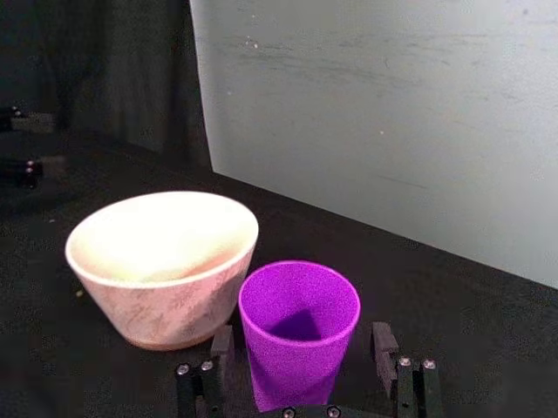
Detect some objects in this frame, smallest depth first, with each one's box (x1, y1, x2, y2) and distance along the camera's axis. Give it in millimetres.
- purple cup: [239, 260, 360, 412], 220 mm
- white bowl: [65, 192, 258, 350], 312 mm

